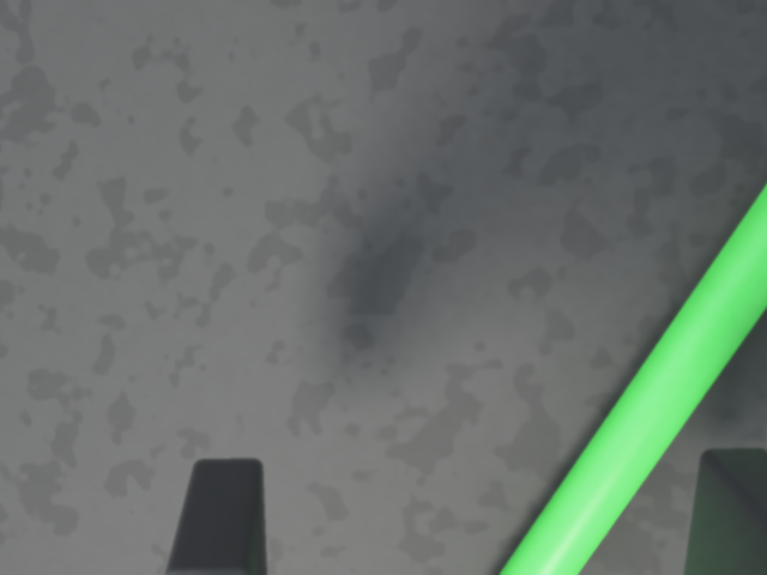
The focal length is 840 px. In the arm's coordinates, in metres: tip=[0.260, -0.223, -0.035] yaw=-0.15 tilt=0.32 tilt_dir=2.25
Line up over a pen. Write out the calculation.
Pen: at (693, 349)
Spot straight below the gripper: (488, 455)
Error right in the picture ≈ 0.025 m
Error up in the picture ≈ 0.017 m
Picture right, in the arm's axes = (cos(yaw), sin(yaw)) = (cos(-0.15), sin(-0.15)) = (0.989, -0.149)
Picture up, in the arm's axes = (-sin(yaw), cos(yaw)) = (0.149, 0.989)
Move = error right · picture right + error up · picture up = 0.025 · (0.989, -0.149) + 0.017 · (0.149, 0.989) = (0.027, 0.013) m
Target = tip + move = (0.260, -0.223) + (0.027, 0.013) = (0.287, -0.210) m
Length of the move = √(0.027² + 0.013²) = 0.030 m
Lined up already (within 0.02 m)? 0.030 ≥ 0.02, so no
